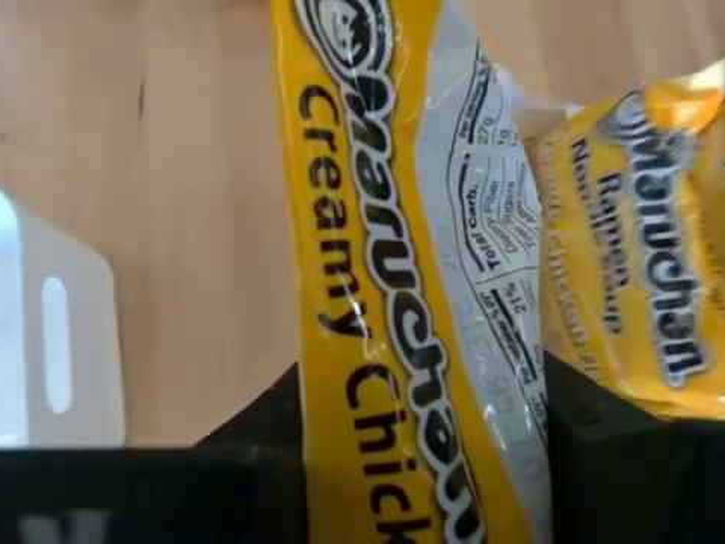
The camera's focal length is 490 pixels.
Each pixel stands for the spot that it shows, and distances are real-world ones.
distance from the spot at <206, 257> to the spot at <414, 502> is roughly 23 centimeters
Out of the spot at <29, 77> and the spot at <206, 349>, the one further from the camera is the spot at <29, 77>.
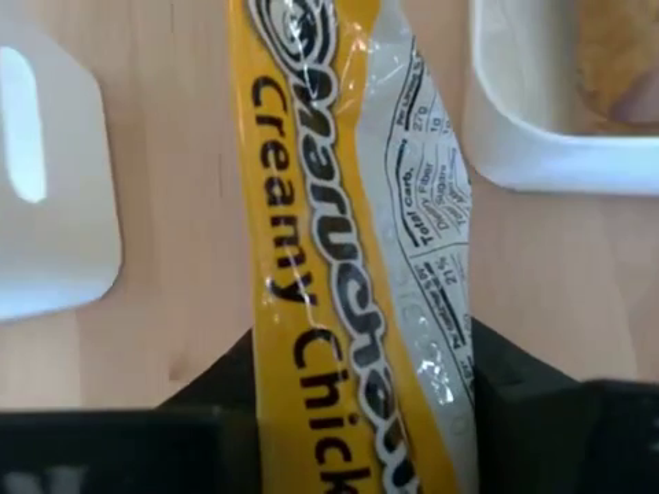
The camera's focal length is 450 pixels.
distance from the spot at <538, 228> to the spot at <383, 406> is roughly 15 centimeters
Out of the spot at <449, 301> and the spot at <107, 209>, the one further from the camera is the spot at <107, 209>.
